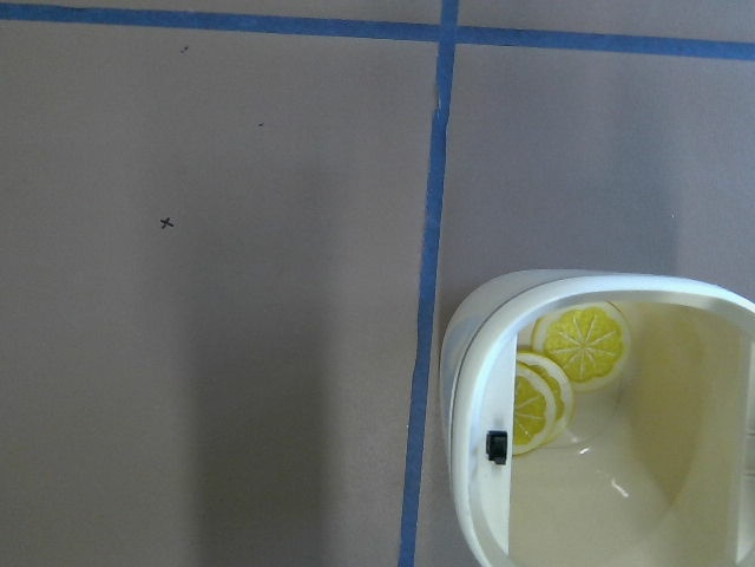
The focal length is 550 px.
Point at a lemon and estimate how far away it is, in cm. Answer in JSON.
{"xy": [583, 337], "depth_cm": 33.3}
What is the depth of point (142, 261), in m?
0.345
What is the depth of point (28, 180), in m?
0.343
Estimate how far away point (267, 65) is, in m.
0.333
